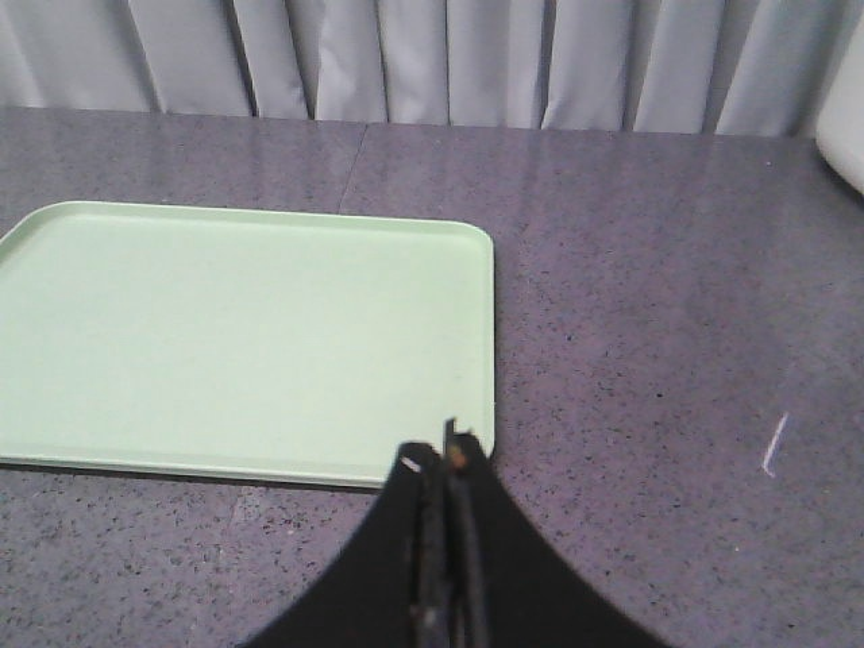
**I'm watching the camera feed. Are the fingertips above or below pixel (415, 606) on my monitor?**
Above.

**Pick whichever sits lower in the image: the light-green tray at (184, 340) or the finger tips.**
The finger tips.

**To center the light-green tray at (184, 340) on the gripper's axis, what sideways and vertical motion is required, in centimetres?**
Left: 16.4cm; down: 10.1cm.

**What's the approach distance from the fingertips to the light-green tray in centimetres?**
30.1cm.

